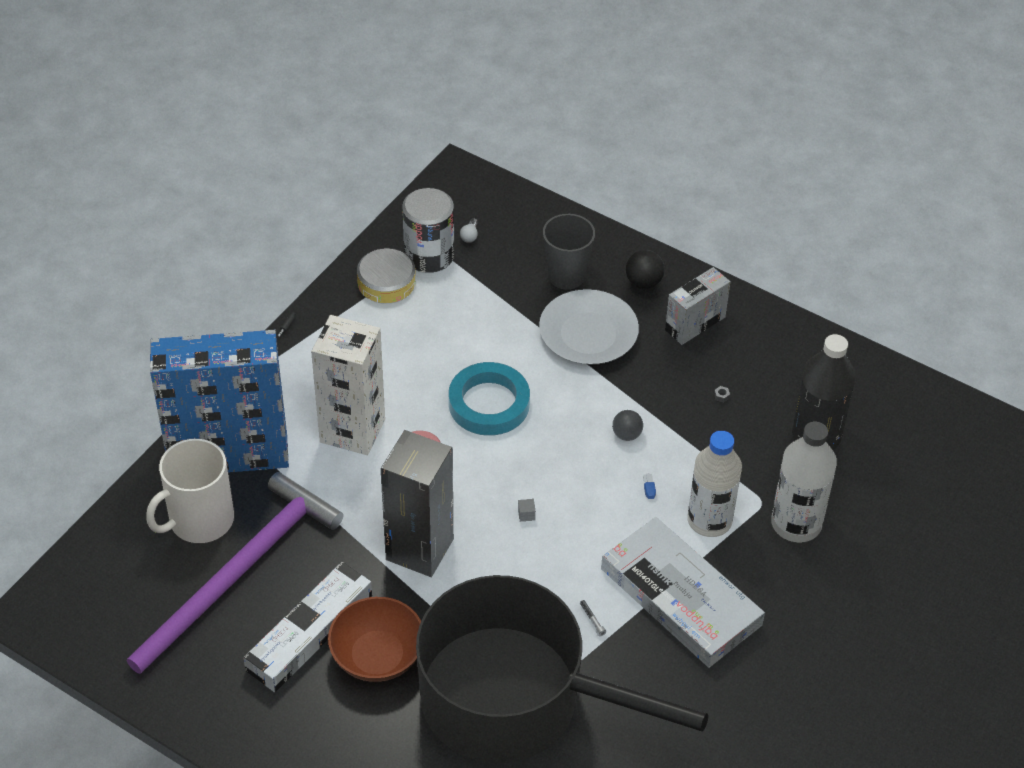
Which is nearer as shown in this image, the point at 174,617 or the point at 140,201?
the point at 174,617

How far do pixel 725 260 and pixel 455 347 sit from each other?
1.136 meters

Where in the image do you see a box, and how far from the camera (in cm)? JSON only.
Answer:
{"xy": [223, 395], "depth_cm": 256.0}

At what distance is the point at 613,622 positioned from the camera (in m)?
2.539

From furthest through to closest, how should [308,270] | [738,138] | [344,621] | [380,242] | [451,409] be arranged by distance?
1. [738,138]
2. [308,270]
3. [380,242]
4. [451,409]
5. [344,621]

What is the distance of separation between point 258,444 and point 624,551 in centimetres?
50.8

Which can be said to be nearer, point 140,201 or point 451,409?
point 451,409

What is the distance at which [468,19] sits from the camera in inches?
168.91

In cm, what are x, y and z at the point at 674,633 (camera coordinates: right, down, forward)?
(20.7, 31.7, 252.2)

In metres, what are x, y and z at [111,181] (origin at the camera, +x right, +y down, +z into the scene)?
(-0.799, -0.404, 3.953)

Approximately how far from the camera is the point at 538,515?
8.682ft

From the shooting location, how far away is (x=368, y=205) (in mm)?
3921

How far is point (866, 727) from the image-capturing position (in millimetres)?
2447

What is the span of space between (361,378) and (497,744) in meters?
0.518

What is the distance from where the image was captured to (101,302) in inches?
147.43

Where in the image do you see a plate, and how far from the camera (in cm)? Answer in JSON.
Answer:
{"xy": [589, 326], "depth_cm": 285.9}

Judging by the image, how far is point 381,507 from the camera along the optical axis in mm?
2651

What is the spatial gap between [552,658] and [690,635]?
0.176 m

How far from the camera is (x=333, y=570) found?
2.544 meters
